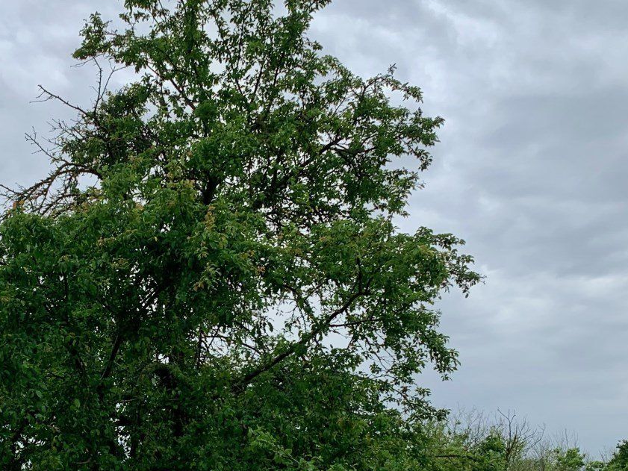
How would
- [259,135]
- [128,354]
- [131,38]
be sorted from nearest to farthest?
[128,354] → [259,135] → [131,38]

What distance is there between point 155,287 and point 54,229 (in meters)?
0.85

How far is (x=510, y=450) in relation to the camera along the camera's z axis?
9082 mm

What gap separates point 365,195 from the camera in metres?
9.11

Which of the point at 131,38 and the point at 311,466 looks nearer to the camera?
the point at 311,466

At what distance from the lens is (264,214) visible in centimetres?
843

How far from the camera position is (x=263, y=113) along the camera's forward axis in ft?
29.7

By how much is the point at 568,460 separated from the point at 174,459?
2711cm

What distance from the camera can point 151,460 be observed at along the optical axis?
20.9 feet

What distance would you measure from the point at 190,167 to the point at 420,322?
213 cm

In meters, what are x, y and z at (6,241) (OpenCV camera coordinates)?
(-2.00, 0.03, 6.18)

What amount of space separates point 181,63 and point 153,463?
4317 mm

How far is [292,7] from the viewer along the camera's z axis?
10187 mm

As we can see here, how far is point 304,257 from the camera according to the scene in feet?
22.7

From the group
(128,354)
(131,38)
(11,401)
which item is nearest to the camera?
(11,401)

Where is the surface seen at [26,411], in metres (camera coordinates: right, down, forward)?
(-1.74, 1.06, 5.69)

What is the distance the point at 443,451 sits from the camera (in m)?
8.02

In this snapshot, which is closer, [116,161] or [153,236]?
[153,236]

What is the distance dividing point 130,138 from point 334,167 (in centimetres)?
195

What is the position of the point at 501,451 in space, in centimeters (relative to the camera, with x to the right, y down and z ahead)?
(152, 178, 814)

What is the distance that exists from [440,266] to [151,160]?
261cm

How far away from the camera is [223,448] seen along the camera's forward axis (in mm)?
6156

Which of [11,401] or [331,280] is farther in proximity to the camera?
[331,280]
